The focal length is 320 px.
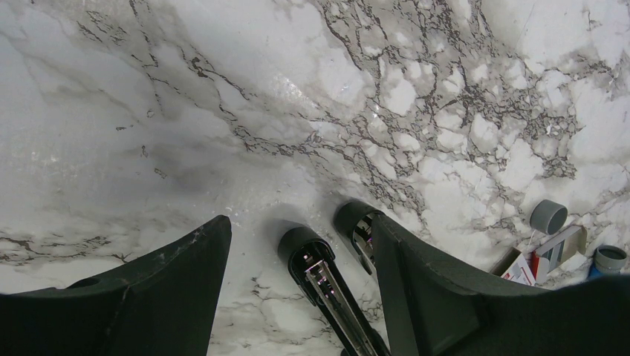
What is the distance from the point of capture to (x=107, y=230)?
0.153 m

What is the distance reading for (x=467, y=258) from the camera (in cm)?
29.6

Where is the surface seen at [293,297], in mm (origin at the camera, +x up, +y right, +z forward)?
(-79, -17, 219)

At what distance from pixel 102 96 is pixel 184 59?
1.46 inches

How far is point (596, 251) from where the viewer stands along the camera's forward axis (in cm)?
42.1

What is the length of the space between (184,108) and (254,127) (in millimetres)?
35

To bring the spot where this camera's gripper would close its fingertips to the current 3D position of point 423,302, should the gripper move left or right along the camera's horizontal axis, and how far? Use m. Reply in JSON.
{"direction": "right", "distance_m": 0.034}

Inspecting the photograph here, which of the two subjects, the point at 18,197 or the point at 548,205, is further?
the point at 548,205

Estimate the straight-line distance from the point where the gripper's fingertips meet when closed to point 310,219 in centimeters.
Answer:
5.4

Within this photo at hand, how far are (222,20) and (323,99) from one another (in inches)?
2.50

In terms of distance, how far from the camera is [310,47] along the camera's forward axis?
6.48 inches

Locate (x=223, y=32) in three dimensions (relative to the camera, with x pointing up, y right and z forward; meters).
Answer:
(0.068, -0.043, 0.145)

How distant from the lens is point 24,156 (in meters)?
0.130

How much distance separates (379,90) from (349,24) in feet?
0.136

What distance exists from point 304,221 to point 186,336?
11.3cm

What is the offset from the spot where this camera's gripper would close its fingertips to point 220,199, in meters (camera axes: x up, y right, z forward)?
(0.010, -0.045, 0.023)

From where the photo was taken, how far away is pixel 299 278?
179 millimetres

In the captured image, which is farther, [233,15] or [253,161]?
[253,161]

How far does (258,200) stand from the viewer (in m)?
0.182

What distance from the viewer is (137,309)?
0.224 ft

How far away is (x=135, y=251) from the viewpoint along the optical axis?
0.162 meters

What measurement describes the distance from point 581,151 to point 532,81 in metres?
0.129

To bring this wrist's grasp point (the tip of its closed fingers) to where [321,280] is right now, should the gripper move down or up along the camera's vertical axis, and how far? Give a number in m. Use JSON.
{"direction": "down", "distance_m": 0.037}

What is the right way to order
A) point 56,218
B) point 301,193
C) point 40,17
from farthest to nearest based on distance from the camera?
point 301,193
point 56,218
point 40,17

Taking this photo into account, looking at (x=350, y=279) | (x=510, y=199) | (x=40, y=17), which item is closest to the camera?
(x=40, y=17)

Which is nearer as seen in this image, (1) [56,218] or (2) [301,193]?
(1) [56,218]

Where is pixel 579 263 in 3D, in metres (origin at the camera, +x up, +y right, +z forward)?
(-0.107, 0.341, 0.415)
